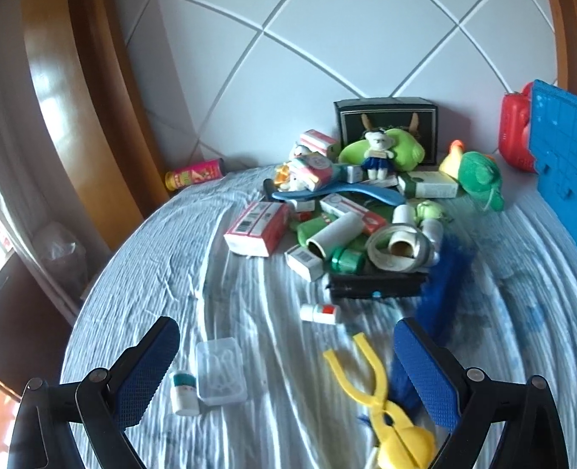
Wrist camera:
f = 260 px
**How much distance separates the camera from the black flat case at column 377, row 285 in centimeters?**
35.3

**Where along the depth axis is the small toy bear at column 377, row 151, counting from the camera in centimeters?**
53.0

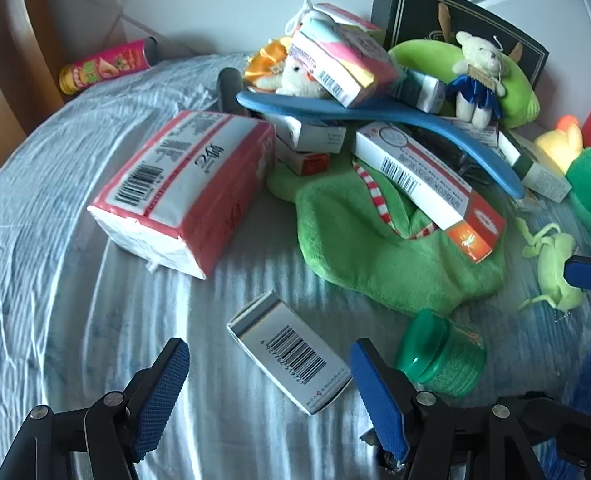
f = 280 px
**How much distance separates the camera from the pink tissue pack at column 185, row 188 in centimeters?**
14.4

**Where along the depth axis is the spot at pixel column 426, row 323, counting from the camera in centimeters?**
12.9

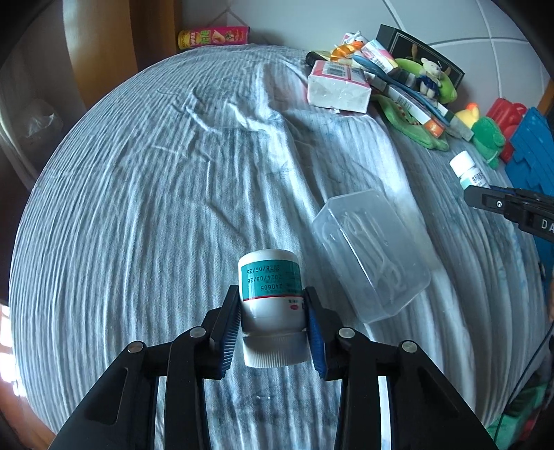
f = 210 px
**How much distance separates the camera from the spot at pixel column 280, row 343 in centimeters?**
8.9

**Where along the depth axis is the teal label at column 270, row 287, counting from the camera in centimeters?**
9.8

